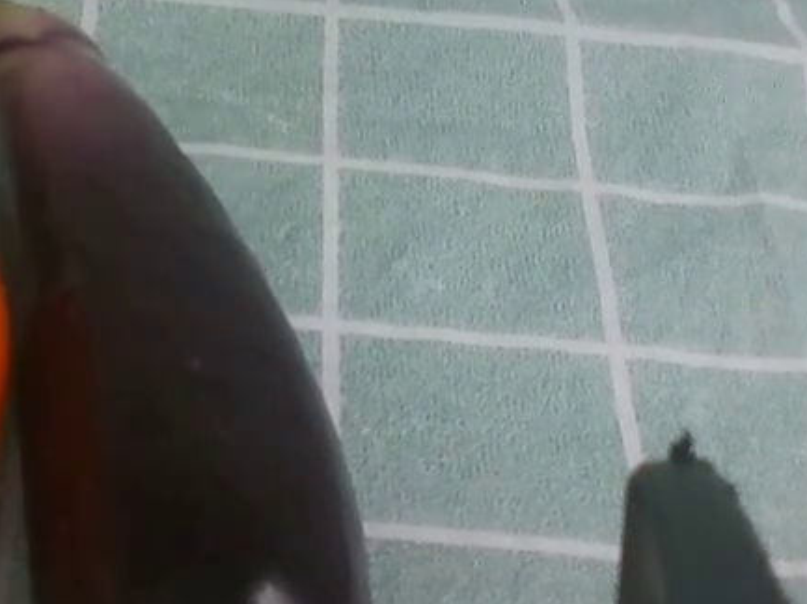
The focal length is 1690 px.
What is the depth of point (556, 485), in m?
0.252
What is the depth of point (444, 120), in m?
0.312
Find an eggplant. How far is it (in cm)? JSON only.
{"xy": [196, 535], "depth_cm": 18.3}
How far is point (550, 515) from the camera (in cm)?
24.8
